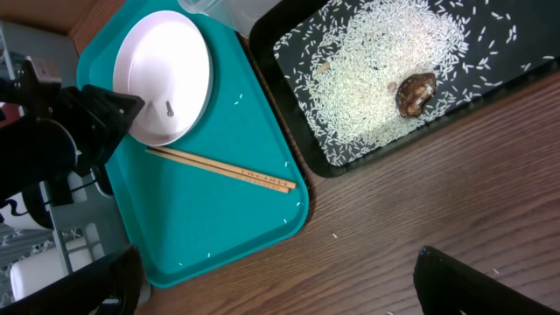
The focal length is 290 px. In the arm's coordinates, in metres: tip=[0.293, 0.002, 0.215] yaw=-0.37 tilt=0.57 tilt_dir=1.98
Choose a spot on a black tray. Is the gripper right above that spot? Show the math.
Black tray: at (541, 21)
Spot straight below the gripper: (366, 183)
Offset right in the image ≈ 0.137 m
Offset up in the image ≈ 0.143 m
Image right, in the arm's axes = (cos(yaw), sin(yaw)) = (cos(-0.37), sin(-0.37)) = (0.932, -0.362)
Image up, in the arm's axes = (-sin(yaw), cos(yaw)) = (0.362, 0.932)
Move = offset right × image right + offset up × image up = 0.137 × (0.932, -0.362) + 0.143 × (0.362, 0.932) = (0.179, 0.084) m
New position = tip + move = (0.293, 0.002) + (0.179, 0.084) = (0.472, 0.086) m
Distance to move = √(0.179² + 0.084²) = 0.198 m
Lined up (within 0.02 m)? 0.198 ≥ 0.02, so no
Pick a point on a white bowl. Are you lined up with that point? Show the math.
White bowl: at (162, 73)
Spot straight below the gripper: (366, 183)
Offset right in the image ≈ -0.287 m
Offset up in the image ≈ 0.144 m
Image right, in the arm's axes = (cos(yaw), sin(yaw)) = (cos(-0.37), sin(-0.37)) = (0.932, -0.362)
Image up, in the arm's axes = (-sin(yaw), cos(yaw)) = (0.362, 0.932)
Move = offset right × image right + offset up × image up = -0.287 × (0.932, -0.362) + 0.144 × (0.362, 0.932) = (-0.215, 0.238) m
New position = tip + move = (0.293, 0.002) + (-0.215, 0.238) = (0.078, 0.240) m
Distance to move = √((-0.215)² + 0.238²) = 0.321 m
Lined up (within 0.02 m)? 0.321 ≥ 0.02, so no
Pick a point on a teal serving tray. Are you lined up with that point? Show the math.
Teal serving tray: at (203, 218)
Spot straight below the gripper: (366, 183)
Offset right in the image ≈ -0.215 m
Offset up in the image ≈ -0.060 m
Image right, in the arm's axes = (cos(yaw), sin(yaw)) = (cos(-0.37), sin(-0.37)) = (0.932, -0.362)
Image up, in the arm's axes = (-sin(yaw), cos(yaw)) = (0.362, 0.932)
Move = offset right × image right + offset up × image up = -0.215 × (0.932, -0.362) + (-0.060) × (0.362, 0.932) = (-0.222, 0.022) m
New position = tip + move = (0.293, 0.002) + (-0.222, 0.022) = (0.071, 0.024) m
Distance to move = √((-0.222)² + 0.022²) = 0.223 m
Lined up (within 0.02 m)? 0.223 ≥ 0.02, so no
